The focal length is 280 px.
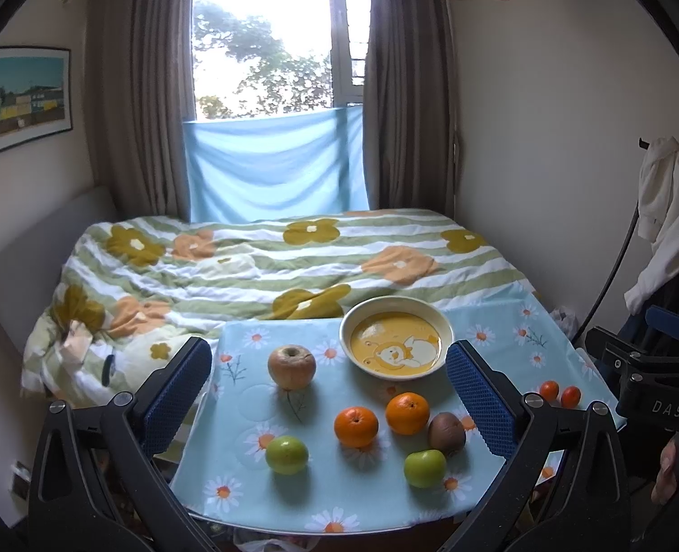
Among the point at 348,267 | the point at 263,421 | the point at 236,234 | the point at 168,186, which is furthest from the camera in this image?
the point at 168,186

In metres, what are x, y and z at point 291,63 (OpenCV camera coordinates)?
(-0.273, -1.247, 1.272)

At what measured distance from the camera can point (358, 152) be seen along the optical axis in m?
1.556

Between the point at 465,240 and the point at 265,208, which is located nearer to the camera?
the point at 465,240

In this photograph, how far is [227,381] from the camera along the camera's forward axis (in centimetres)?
41.2

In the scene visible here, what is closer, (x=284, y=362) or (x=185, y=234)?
(x=284, y=362)

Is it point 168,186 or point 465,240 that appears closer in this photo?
point 465,240

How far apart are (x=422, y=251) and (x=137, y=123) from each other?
5.355ft

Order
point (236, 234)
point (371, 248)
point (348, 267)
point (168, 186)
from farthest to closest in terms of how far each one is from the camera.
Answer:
point (168, 186)
point (236, 234)
point (371, 248)
point (348, 267)

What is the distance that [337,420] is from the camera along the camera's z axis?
326 millimetres

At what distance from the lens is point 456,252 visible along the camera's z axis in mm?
1092

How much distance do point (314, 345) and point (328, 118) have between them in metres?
1.427

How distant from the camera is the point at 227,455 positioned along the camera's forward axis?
0.302m

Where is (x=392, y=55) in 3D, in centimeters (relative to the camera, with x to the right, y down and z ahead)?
(30.3, -118.2, 113.8)

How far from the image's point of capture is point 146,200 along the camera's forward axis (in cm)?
129.4

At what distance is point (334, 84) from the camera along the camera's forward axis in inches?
53.62

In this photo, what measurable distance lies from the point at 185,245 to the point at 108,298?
0.507 metres

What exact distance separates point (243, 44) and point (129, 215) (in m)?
1.237

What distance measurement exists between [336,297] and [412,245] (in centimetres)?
48.6

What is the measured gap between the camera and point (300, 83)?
135.0 cm

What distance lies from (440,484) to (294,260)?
0.945 metres

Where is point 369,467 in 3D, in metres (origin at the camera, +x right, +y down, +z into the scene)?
(0.041, 0.247, 0.295)

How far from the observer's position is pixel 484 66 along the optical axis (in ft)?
3.128
